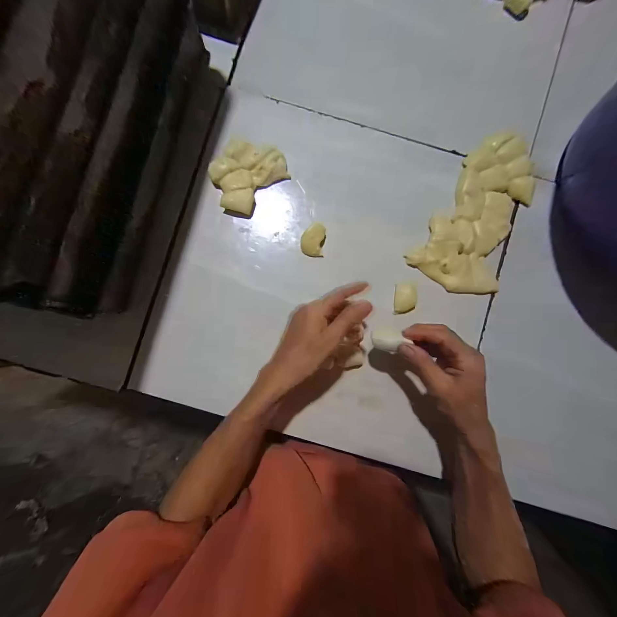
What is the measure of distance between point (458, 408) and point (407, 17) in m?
0.811

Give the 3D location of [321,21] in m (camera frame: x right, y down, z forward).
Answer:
(0.031, -0.675, 0.610)

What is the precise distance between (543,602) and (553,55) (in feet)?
2.475

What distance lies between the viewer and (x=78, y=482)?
0.345 m

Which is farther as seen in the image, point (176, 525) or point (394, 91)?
point (394, 91)

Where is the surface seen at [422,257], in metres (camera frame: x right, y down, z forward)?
(0.173, -0.077, 0.393)

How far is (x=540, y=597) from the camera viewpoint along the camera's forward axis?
240 millimetres

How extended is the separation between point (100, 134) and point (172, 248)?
154mm

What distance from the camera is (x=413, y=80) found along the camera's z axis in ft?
2.020

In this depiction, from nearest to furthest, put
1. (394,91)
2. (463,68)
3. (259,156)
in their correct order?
(259,156), (463,68), (394,91)

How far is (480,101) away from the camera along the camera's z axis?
0.545m

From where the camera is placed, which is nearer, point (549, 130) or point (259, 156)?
point (259, 156)

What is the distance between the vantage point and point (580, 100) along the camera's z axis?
42.5 centimetres

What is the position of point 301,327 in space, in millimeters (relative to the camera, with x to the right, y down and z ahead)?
(-8, 21, 294)

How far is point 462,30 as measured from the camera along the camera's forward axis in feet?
1.757

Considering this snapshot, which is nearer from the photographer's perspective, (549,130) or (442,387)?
(442,387)

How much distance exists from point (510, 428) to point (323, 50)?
0.943 metres

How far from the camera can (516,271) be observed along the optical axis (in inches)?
18.57

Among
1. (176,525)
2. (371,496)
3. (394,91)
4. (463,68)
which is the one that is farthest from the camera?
(394,91)

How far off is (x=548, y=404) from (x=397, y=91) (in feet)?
2.450

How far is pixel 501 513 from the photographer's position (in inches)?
10.96

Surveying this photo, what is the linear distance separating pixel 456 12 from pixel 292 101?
0.379 meters

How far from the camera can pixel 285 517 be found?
262mm
